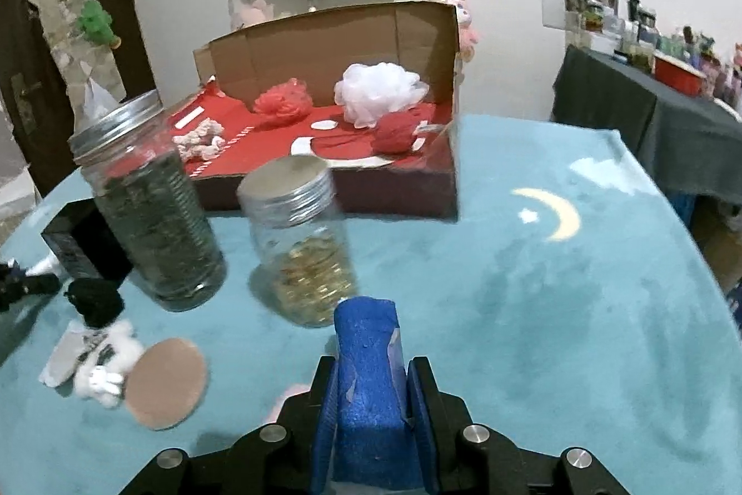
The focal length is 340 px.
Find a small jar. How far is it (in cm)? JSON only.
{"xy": [298, 230], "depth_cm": 13.7}
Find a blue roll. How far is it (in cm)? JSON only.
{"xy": [375, 449], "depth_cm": 9.3}
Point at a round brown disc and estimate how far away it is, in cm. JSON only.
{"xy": [168, 381], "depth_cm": 14.8}
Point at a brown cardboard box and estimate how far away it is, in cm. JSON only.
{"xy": [416, 34], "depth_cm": 33.3}
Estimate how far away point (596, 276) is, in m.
0.177
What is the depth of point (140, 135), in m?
0.127
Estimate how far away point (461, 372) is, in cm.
14.8
